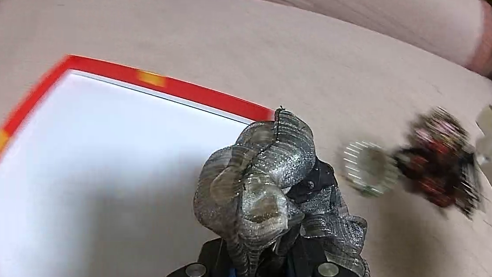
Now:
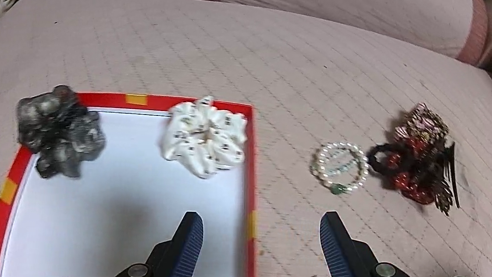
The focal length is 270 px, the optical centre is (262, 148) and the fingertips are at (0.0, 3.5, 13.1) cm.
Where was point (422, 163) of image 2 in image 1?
[444, 166]
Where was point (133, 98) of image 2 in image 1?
[147, 76]
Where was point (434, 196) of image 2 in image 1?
[456, 199]
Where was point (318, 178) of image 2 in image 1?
[345, 178]
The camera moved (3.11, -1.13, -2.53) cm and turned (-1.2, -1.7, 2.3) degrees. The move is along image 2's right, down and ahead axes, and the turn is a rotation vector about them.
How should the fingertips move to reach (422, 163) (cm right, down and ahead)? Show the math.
Same point in image 1: (444, 166)
Lens distortion: too large to triangulate
Estimated depth ≈ 28.3 cm
Right of the camera ≈ 19.1 cm
Down from the camera ≈ 1.8 cm
Offset = (right, down, depth) - fingertips = (19.1, 1.8, 28.3) - (0.0, 3.5, 13.1) = (19.1, -1.7, 15.2) cm
Between the fingers? no
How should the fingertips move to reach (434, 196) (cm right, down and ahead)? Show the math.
Same point in image 1: (456, 199)
Lens distortion: too large to triangulate
Estimated depth ≈ 27.5 cm
Right of the camera ≈ 20.7 cm
Down from the camera ≈ 5.7 cm
Offset = (right, down, depth) - fingertips = (20.7, 5.7, 27.5) - (0.0, 3.5, 13.1) = (20.7, 2.2, 14.4) cm
Between the fingers? no
